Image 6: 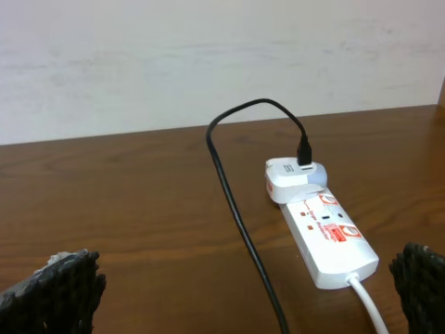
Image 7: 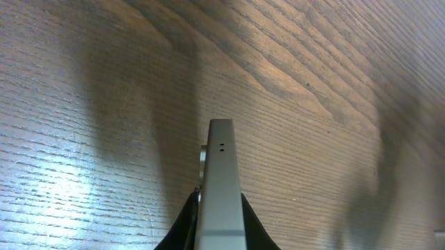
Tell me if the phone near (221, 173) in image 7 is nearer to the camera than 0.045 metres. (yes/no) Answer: no
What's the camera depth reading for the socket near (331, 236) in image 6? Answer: 0.29 metres
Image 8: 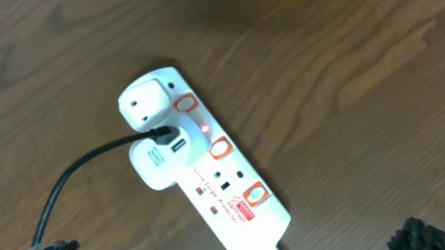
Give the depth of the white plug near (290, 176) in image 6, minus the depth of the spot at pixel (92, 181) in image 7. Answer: 0.20 metres
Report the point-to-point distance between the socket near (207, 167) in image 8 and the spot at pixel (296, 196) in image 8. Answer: 0.09 metres
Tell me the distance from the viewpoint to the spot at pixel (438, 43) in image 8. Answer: 0.31 metres
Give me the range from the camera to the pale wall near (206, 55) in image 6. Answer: 0.55 metres
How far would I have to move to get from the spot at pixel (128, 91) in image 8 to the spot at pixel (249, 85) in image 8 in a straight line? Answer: 0.12 metres
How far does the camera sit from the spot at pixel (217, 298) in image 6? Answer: 0.27 metres
